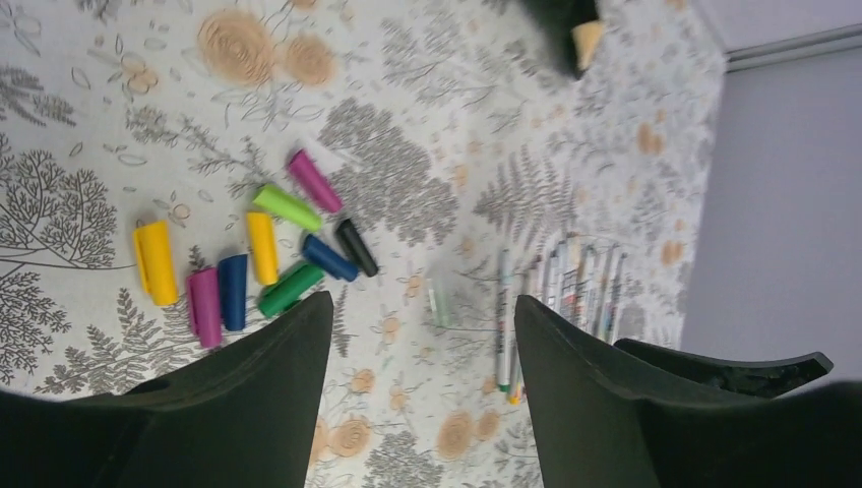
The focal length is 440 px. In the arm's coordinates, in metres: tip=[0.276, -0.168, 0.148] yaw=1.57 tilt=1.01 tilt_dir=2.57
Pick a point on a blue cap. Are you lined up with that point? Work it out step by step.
Blue cap: pixel (235, 264)
Going straight down, the gripper lands at: (278, 268)
Error right in the image ≈ -0.024 m
Error up in the image ≈ 0.004 m
Image right, in the arm's axes = (cos(yaw), sin(yaw)) = (cos(1.57), sin(1.57)) = (0.001, 1.000)
Image up, in the arm's axes = (-sin(yaw), cos(yaw)) = (-1.000, 0.001)
Move = error right × image right + error up × image up = -0.024 × (0.001, 1.000) + 0.004 × (-1.000, 0.001) = (-0.004, -0.024) m
Goal = tip + move = (0.276, -0.168) + (-0.004, -0.024) = (0.272, -0.192) m
Distance to move = √((-0.004)² + (-0.024)²) = 0.024 m
Lined up (within 0.02 m)? 0.024 ≥ 0.02, so no
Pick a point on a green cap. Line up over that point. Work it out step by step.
Green cap: pixel (286, 205)
Going straight down, the gripper lands at: (278, 268)
Error right in the image ≈ 0.004 m
Error up in the image ≈ 0.035 m
Image right, in the arm's axes = (cos(yaw), sin(yaw)) = (cos(1.57), sin(1.57)) = (0.001, 1.000)
Image up, in the arm's axes = (-sin(yaw), cos(yaw)) = (-1.000, 0.001)
Move = error right × image right + error up × image up = 0.004 × (0.001, 1.000) + 0.035 × (-1.000, 0.001) = (-0.035, 0.004) m
Goal = tip + move = (0.276, -0.168) + (-0.035, 0.004) = (0.241, -0.164) m
Distance to move = √((-0.035)² + 0.004²) = 0.035 m
Lined up already (within 0.02 m)? 0.035 ≥ 0.02, so no
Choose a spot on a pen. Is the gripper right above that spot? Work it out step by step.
Pen: pixel (504, 332)
Going straight down, the gripper lands at: (278, 268)
Error right in the image ≈ 0.210 m
Error up in the image ≈ -0.077 m
Image right, in the arm's axes = (cos(yaw), sin(yaw)) = (cos(1.57), sin(1.57)) = (0.001, 1.000)
Image up, in the arm's axes = (-sin(yaw), cos(yaw)) = (-1.000, 0.001)
Move = error right × image right + error up × image up = 0.210 × (0.001, 1.000) + (-0.077) × (-1.000, 0.001) = (0.077, 0.210) m
Goal = tip + move = (0.276, -0.168) + (0.077, 0.210) = (0.353, 0.042) m
Distance to move = √(0.077² + 0.210²) = 0.224 m
Lined up (within 0.02 m)? 0.224 ≥ 0.02, so no
